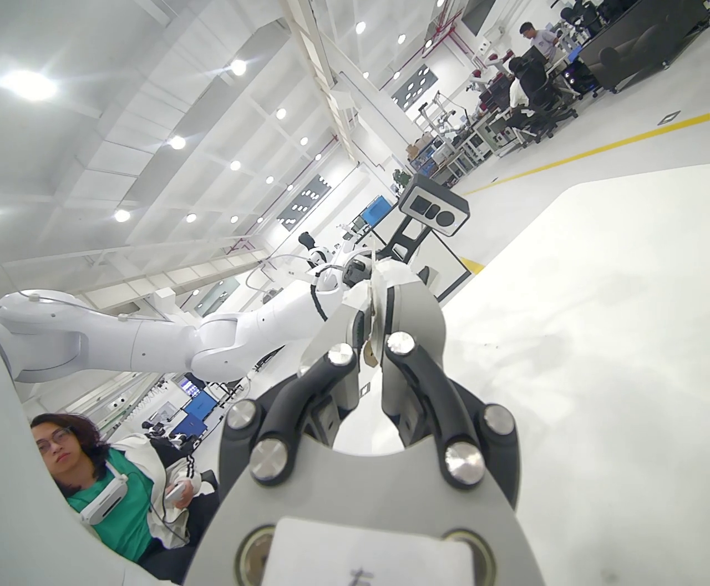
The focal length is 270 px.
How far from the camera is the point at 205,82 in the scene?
2724 mm

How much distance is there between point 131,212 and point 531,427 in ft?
15.321

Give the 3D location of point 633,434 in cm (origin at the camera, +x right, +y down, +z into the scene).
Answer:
(19.8, 10.7, 17.8)

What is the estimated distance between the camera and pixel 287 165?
538.0 centimetres

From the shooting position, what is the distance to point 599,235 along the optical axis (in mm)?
367

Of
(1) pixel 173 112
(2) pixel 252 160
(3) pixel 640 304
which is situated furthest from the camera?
(2) pixel 252 160

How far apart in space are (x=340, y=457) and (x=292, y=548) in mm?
19

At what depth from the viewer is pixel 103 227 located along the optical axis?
3217 mm

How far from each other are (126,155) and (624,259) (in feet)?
13.121

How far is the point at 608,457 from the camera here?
180mm

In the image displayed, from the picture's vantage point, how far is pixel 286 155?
16.766ft

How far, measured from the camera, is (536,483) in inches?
8.07

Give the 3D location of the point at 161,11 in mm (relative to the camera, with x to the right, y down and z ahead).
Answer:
(-1648, -2282, 1920)

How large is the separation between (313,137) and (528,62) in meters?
3.804

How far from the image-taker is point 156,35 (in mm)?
2040

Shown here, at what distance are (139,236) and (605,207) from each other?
515.0 cm

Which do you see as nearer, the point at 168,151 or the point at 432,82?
the point at 168,151

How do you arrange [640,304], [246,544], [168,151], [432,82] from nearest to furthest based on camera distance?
[246,544]
[640,304]
[168,151]
[432,82]

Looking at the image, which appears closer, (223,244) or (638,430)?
(638,430)

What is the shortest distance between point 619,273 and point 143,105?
3.698 meters

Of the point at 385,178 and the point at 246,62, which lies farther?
the point at 385,178

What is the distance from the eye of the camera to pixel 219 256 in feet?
19.466

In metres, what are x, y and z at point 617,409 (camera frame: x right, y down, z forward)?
(0.204, 0.097, 0.199)
